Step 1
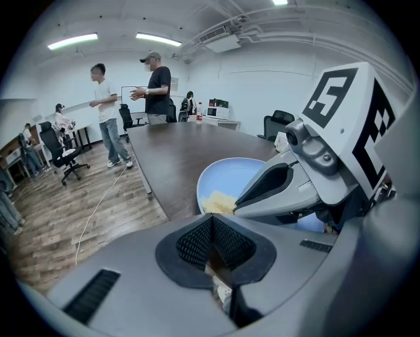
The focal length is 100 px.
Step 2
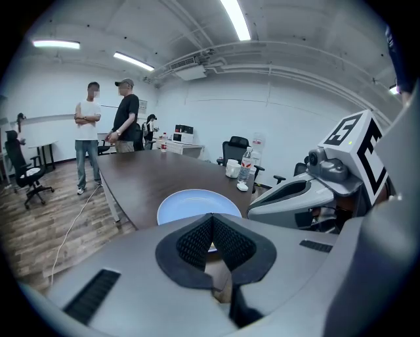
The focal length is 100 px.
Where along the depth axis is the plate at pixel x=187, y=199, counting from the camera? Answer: 369 millimetres
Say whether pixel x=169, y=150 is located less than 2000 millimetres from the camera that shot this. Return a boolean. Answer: false
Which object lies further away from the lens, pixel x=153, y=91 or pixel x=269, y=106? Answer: pixel x=153, y=91
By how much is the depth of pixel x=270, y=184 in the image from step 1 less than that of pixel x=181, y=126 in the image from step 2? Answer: 2441 millimetres
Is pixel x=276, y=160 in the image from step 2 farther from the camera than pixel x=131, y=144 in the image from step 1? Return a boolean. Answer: true
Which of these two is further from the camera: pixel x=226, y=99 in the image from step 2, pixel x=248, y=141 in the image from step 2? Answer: pixel x=226, y=99 in the image from step 2
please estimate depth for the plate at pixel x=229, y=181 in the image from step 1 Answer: 222 millimetres
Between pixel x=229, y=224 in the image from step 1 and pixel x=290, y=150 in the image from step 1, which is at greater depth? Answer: pixel x=290, y=150 in the image from step 1
